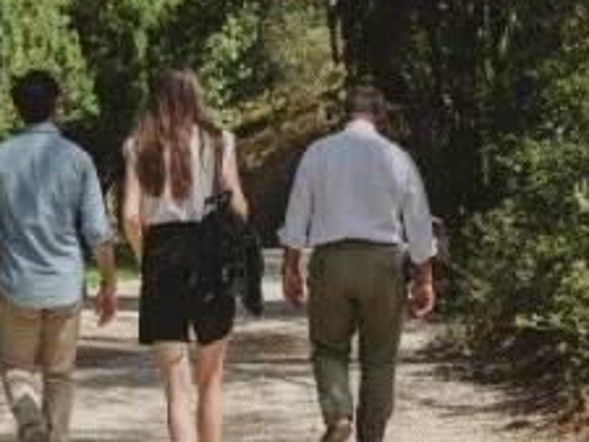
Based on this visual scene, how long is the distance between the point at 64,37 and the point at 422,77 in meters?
13.5

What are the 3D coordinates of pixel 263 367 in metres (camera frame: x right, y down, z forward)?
(-0.27, 1.26, 15.87)

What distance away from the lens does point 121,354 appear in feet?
58.1

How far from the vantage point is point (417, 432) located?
455 inches

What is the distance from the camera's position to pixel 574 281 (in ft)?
38.0

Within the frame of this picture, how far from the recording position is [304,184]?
981 centimetres

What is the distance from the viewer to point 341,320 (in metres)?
9.76

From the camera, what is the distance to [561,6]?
16.5 meters

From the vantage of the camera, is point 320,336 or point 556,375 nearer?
point 320,336

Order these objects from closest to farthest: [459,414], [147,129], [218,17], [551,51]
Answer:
[147,129]
[459,414]
[551,51]
[218,17]

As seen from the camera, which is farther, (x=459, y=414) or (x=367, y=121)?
(x=459, y=414)

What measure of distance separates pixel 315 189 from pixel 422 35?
753 centimetres

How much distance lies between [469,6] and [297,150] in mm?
31708

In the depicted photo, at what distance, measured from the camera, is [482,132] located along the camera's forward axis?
1666 cm

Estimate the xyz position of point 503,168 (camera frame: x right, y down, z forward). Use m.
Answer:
(1.89, -0.47, 16.71)

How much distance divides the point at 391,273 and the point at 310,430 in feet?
7.51

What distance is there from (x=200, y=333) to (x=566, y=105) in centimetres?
732

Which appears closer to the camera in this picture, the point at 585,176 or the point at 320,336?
the point at 320,336

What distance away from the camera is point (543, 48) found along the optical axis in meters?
16.5

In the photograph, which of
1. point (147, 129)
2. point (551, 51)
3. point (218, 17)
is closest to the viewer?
point (147, 129)

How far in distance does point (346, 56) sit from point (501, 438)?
25.5 ft

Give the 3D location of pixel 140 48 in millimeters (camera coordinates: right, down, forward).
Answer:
(-2689, -3010, 31903)

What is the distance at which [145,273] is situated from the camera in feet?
27.8
